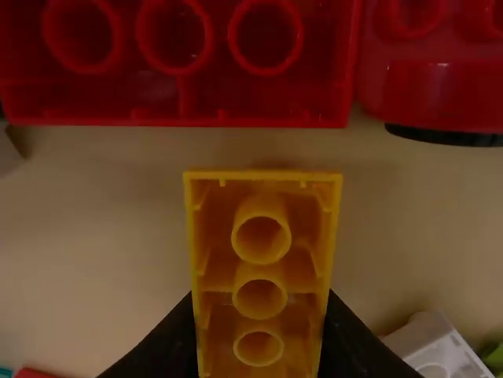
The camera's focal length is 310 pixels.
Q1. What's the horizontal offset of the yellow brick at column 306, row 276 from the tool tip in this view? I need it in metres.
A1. 0.011 m right to line up with the yellow brick at column 306, row 276.

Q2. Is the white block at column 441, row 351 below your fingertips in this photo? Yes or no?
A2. Yes.

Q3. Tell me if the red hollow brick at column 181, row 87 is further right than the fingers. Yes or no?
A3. No

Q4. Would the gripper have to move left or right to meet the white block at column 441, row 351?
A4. Right.

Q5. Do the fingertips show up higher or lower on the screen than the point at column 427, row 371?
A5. The fingertips are higher in the shot.

